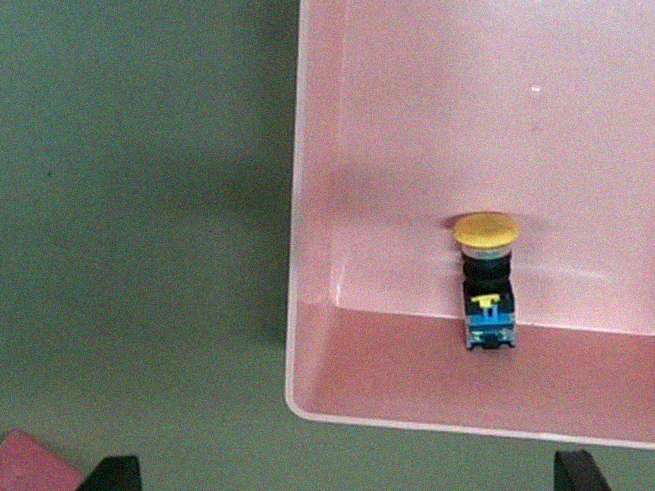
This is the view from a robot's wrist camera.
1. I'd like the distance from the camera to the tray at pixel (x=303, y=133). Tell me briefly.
That's 313mm.
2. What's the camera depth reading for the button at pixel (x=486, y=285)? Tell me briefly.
Depth: 400mm.
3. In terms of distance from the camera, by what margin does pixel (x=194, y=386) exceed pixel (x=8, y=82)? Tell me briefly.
Just about 77mm.
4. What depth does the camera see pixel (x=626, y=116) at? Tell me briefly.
The depth is 381mm.
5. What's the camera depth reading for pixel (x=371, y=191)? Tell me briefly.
I'd say 420mm.
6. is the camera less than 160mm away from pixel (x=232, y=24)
no
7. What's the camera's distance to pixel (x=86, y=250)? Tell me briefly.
458mm.
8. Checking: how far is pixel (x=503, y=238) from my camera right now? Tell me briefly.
It's about 385mm away.
